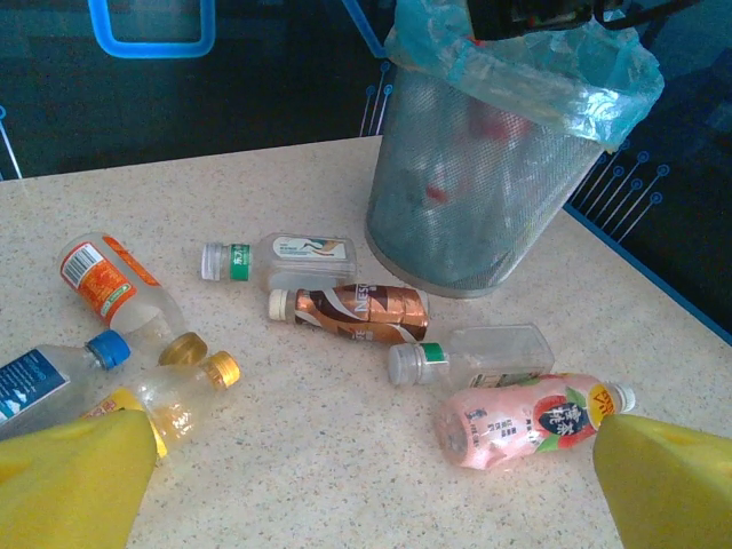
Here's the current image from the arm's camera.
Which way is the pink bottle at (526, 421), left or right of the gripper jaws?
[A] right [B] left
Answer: [A] right
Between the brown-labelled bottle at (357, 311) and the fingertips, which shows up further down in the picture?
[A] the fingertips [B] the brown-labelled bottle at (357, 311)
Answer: [A] the fingertips
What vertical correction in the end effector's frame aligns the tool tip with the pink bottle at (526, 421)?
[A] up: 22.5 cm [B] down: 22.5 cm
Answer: [B] down: 22.5 cm
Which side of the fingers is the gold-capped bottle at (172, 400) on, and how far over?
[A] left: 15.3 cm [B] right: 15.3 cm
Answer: [A] left: 15.3 cm
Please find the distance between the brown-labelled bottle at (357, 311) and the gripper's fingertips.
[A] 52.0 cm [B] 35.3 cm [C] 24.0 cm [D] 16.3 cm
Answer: [B] 35.3 cm
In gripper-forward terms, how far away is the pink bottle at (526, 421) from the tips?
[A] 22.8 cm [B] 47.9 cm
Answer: [A] 22.8 cm
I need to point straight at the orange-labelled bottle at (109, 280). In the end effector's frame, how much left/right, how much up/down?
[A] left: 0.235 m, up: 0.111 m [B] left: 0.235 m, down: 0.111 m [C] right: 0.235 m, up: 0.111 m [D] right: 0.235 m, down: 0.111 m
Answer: [B] left: 0.235 m, down: 0.111 m
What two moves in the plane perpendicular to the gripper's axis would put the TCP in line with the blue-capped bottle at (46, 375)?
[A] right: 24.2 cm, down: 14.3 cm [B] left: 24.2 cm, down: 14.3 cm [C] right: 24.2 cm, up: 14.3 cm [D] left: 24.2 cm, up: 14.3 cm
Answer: [B] left: 24.2 cm, down: 14.3 cm
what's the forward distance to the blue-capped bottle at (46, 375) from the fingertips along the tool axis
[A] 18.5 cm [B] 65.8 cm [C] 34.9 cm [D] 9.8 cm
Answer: [A] 18.5 cm
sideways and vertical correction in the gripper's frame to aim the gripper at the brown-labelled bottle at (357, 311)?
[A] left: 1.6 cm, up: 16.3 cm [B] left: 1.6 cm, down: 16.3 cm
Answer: [B] left: 1.6 cm, down: 16.3 cm
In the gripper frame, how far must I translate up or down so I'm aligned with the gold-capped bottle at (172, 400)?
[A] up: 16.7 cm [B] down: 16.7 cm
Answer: [B] down: 16.7 cm
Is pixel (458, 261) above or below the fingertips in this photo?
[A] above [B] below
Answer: [A] above
